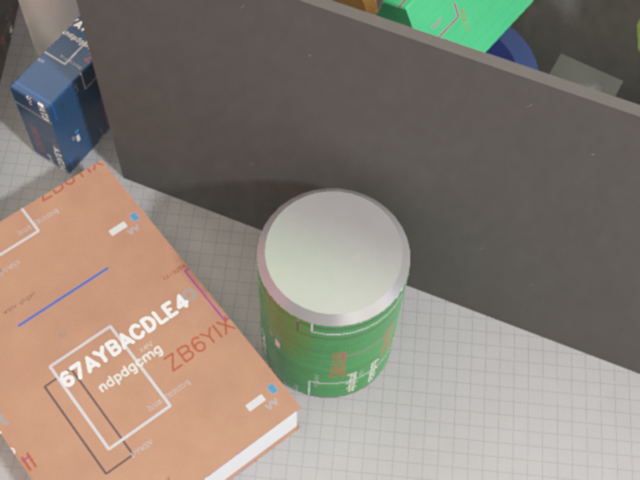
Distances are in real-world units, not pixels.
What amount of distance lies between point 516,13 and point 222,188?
193mm

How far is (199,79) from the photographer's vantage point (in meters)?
0.533

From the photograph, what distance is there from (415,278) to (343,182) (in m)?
0.090

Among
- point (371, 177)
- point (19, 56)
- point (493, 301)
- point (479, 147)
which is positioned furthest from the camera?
point (19, 56)

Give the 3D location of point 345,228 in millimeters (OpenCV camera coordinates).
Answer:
(12, -6, 526)

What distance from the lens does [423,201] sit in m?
0.546

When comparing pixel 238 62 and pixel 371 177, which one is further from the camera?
pixel 371 177

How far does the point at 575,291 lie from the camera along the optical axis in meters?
0.562

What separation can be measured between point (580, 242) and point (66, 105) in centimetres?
29.6

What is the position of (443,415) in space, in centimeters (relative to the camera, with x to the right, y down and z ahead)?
(6.8, 9.7, 59.8)

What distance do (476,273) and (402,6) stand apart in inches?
5.84

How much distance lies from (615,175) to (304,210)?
0.149 meters

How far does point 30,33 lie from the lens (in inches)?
27.09

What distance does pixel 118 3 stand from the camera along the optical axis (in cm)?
50.4

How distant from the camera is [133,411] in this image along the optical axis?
1.834ft

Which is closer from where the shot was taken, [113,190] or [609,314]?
[609,314]

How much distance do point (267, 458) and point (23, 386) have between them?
0.440 ft

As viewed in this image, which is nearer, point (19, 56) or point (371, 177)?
point (371, 177)

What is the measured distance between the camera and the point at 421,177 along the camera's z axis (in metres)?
0.528

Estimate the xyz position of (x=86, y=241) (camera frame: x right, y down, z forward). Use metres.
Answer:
(-0.130, 0.001, 0.604)

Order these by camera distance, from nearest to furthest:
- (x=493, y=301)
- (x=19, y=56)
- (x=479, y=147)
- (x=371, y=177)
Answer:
(x=479, y=147)
(x=371, y=177)
(x=493, y=301)
(x=19, y=56)

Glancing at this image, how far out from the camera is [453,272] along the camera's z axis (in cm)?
59.7

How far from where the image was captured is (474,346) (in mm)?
617
